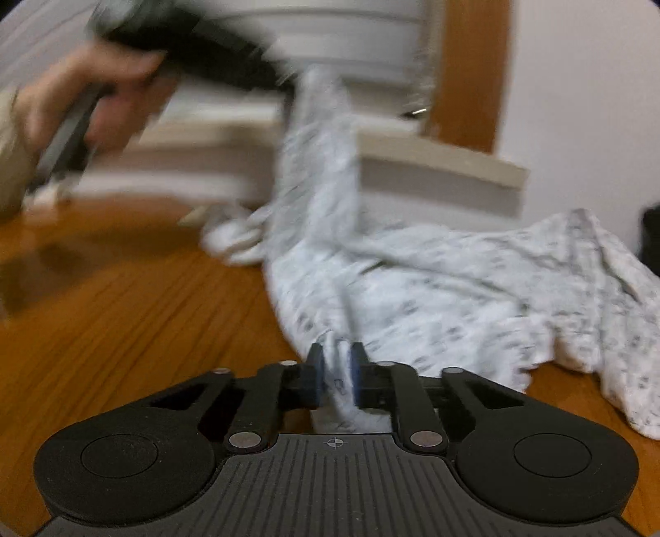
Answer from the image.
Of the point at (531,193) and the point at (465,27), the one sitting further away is the point at (531,193).
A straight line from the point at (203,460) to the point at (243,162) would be 367 mm long.
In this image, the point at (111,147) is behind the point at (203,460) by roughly 102 mm.
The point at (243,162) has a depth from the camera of 355 mm.
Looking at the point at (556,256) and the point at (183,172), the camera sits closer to the point at (556,256).
